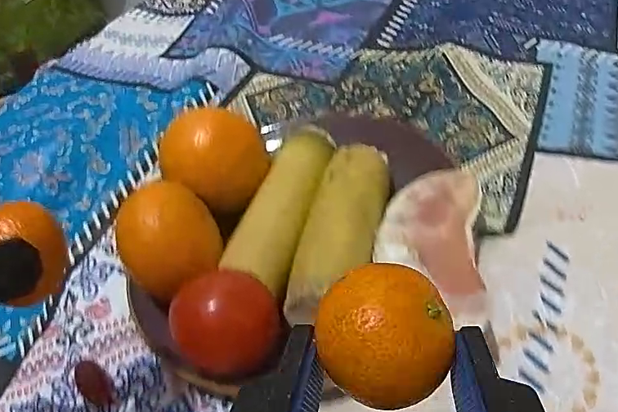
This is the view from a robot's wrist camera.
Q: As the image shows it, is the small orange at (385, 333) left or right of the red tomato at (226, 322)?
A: right
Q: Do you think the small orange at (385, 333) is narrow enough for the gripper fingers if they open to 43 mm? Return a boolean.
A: true
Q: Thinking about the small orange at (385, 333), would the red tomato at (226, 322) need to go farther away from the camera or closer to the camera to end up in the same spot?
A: closer
